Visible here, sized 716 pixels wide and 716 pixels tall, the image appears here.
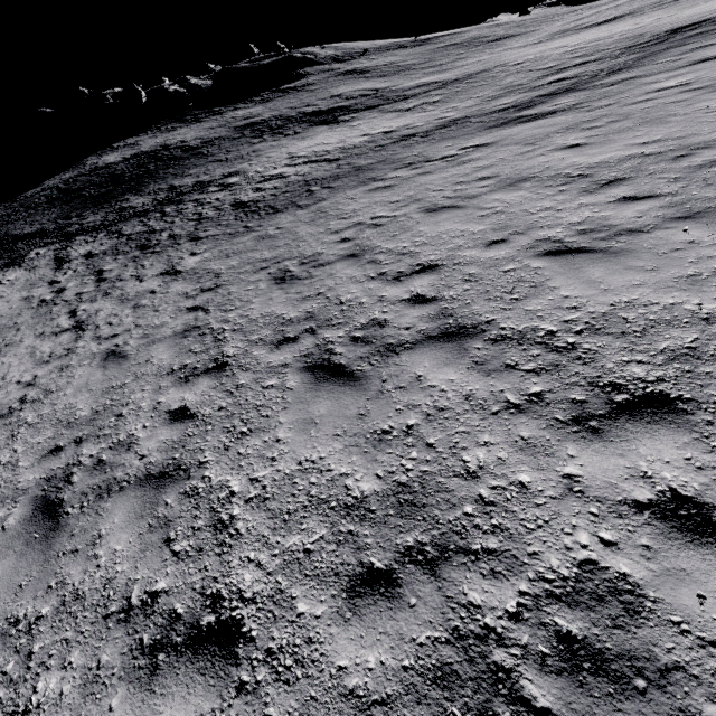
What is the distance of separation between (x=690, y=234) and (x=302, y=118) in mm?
34606

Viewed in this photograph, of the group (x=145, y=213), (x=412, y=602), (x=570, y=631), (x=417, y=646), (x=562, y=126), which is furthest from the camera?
(x=145, y=213)

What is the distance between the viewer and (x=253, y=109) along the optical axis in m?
41.2

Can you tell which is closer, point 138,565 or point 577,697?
point 577,697

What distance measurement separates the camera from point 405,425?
388 cm

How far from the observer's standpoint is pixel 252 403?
5074 mm

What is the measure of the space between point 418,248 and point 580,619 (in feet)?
20.9

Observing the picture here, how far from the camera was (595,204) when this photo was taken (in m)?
6.41

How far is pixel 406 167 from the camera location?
13.4 metres

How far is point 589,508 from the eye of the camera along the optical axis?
106 inches

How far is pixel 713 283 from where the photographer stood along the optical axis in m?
4.06

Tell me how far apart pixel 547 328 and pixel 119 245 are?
65.9 ft

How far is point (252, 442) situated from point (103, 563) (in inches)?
74.1

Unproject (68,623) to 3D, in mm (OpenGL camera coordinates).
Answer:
(-2711, -2490, -3355)

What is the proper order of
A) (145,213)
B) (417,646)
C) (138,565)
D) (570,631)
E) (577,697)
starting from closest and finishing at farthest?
1. (577,697)
2. (570,631)
3. (417,646)
4. (138,565)
5. (145,213)

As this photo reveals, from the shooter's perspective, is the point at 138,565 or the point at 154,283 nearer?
the point at 138,565

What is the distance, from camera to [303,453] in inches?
159

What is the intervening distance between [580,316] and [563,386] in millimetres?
1226

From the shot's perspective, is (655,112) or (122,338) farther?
(655,112)

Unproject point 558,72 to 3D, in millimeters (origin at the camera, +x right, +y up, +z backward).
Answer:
(10859, 15457, -19359)

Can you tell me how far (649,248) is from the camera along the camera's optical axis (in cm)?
493

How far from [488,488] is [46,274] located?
22.3 metres

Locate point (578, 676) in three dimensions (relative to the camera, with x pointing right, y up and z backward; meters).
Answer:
(1.27, -1.83, -2.06)
